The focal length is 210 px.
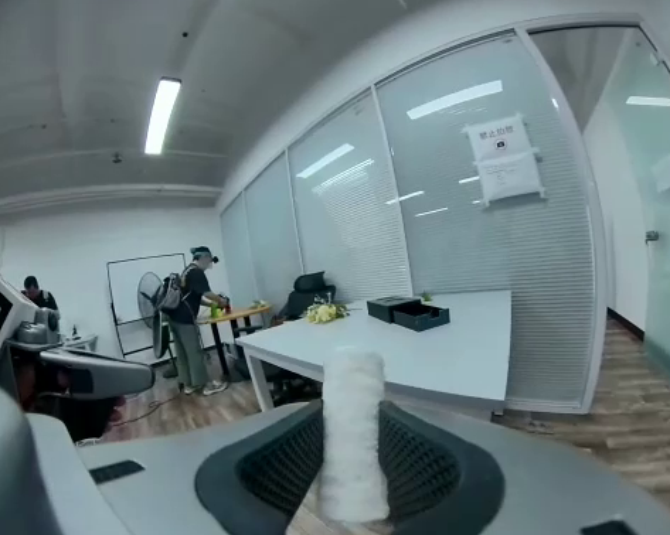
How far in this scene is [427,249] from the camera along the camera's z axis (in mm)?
1322

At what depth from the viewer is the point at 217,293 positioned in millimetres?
3626

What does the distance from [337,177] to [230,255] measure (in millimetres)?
2625

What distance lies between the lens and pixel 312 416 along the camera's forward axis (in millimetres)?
88

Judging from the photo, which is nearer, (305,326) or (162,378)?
(305,326)

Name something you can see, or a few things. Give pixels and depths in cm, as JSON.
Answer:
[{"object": "small white roll", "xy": [353, 428], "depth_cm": 8.9}]

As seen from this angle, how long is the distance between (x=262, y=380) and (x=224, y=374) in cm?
192.3

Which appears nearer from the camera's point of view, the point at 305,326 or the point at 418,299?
the point at 418,299

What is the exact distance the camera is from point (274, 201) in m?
2.49

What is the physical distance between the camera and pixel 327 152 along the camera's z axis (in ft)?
6.07

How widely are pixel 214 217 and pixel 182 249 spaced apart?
2.924 ft

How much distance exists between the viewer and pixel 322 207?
193.5 centimetres

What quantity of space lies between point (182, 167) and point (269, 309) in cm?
326.0

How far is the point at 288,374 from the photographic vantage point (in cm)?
133.4

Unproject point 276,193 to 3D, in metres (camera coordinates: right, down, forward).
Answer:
(-0.673, -0.868, 2.433)

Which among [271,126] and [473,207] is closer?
[473,207]

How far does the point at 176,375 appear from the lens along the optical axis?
2.39 metres

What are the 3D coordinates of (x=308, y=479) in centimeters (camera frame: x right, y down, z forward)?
(-1.5, 10.0, 7.3)
